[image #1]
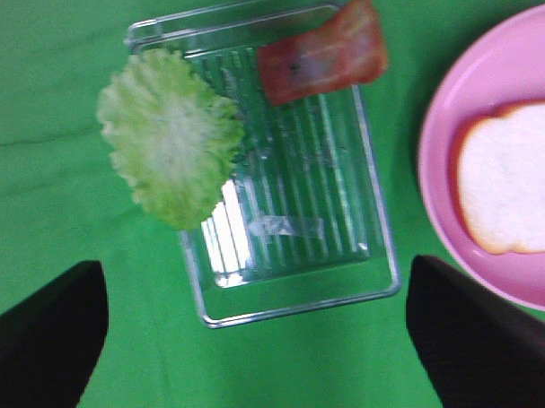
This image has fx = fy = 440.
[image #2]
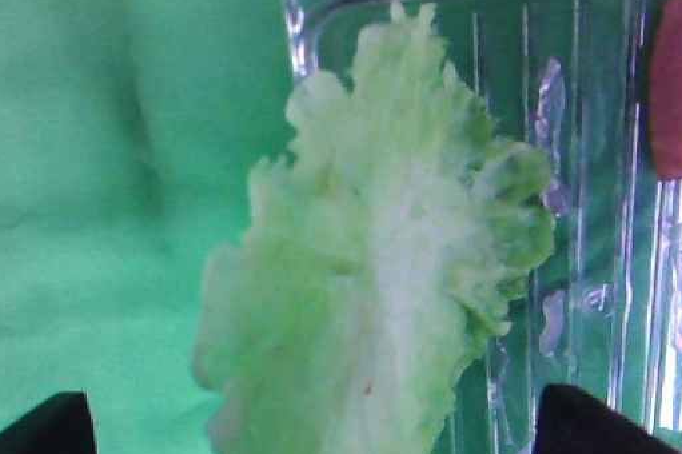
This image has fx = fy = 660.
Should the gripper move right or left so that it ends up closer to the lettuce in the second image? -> right
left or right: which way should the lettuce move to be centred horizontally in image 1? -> right
